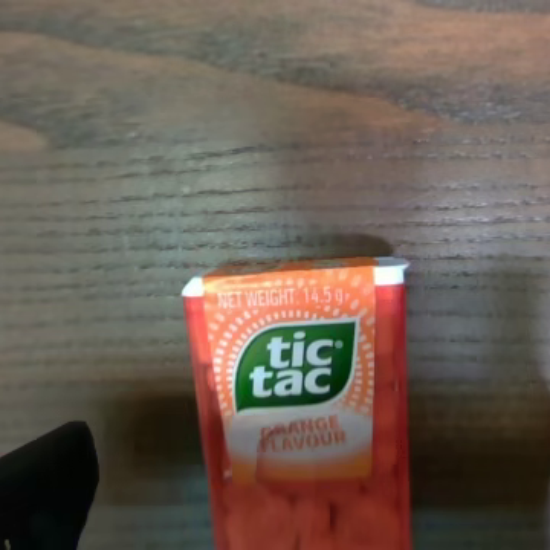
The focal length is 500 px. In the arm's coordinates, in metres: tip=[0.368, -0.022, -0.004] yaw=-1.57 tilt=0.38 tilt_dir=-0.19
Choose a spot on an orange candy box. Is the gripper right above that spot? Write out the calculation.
Orange candy box: at (298, 405)
Where the gripper would land: (320, 459)
Error right in the picture ≈ -0.004 m
Error up in the picture ≈ 0.015 m
Picture right, in the arm's axes = (cos(yaw), sin(yaw)) = (cos(-1.57), sin(-1.57)) = (0.001, -1.000)
Picture up, in the arm's axes = (-sin(yaw), cos(yaw)) = (1.000, 0.001)
Move = error right · picture right + error up · picture up = -0.004 · (0.001, -1.000) + 0.015 · (1.000, 0.001) = (0.015, 0.004) m
New position = tip + move = (0.368, -0.022) + (0.015, 0.004) = (0.383, -0.018) m
Distance to move = √(0.015² + 0.004²) = 0.016 m
Lined up (within 0.02 m)? 0.016 < 0.02, so yes
